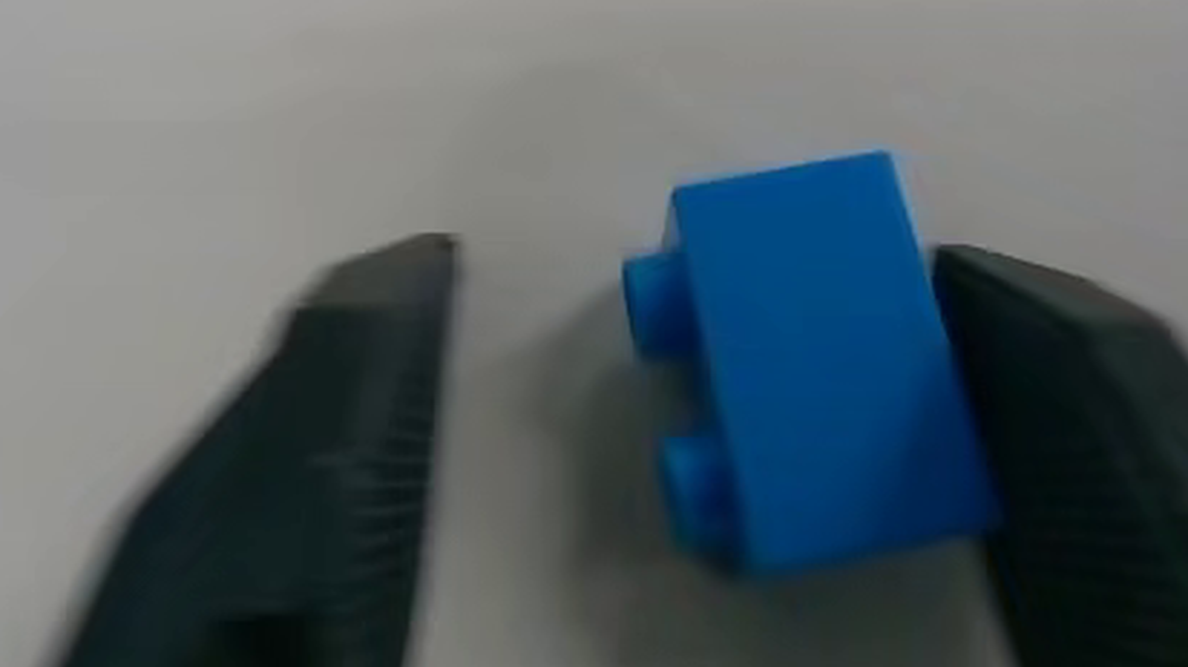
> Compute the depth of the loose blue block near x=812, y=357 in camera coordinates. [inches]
It's 3.5 in away.
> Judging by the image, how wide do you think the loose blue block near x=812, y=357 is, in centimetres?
About 2.0 cm, judging by the image.
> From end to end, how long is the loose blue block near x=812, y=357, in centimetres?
3.1 cm, roughly.
